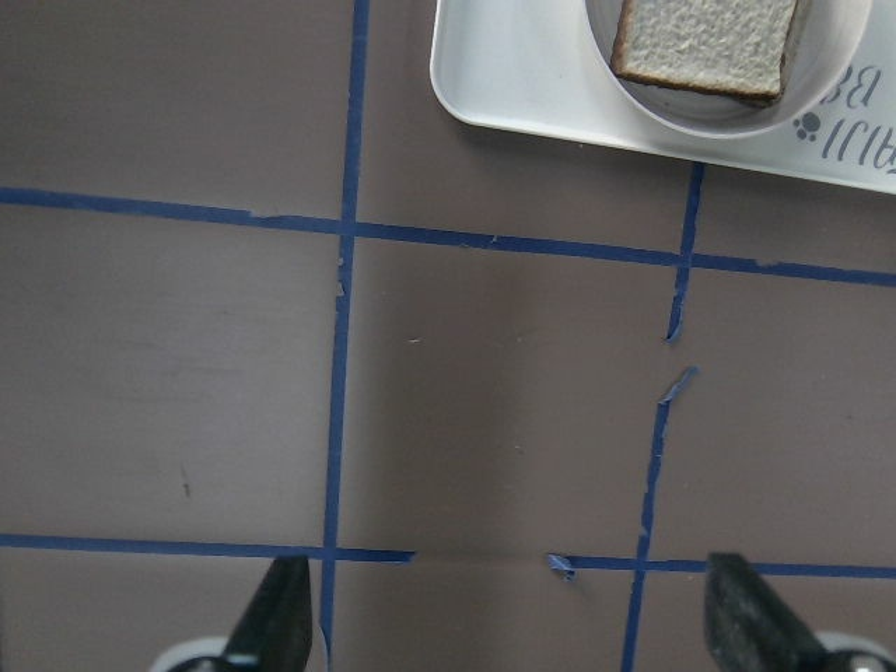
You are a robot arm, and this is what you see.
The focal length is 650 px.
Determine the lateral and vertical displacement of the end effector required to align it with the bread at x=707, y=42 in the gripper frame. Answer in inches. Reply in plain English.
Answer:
The in-plane displacement from the gripper axis to the bread at x=707, y=42 amounts to 6 inches to the right and 8 inches up.
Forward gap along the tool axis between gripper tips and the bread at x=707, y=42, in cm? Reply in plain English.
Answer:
The along-axis distance from the fingertips to the bread at x=707, y=42 works out to 28 centimetres.
